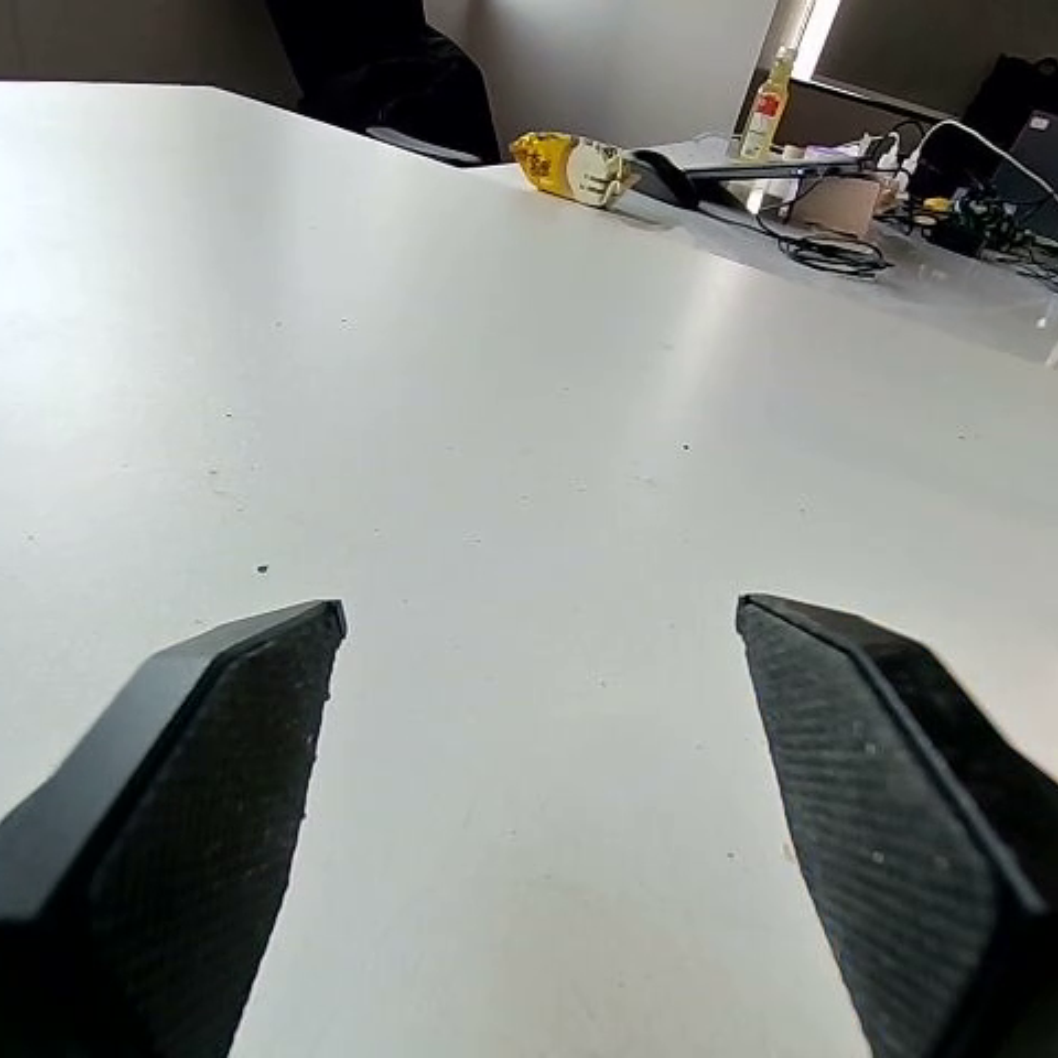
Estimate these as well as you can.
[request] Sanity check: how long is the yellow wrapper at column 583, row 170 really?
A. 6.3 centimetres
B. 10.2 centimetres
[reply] B
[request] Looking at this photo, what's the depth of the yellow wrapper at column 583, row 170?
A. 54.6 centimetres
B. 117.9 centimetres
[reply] A
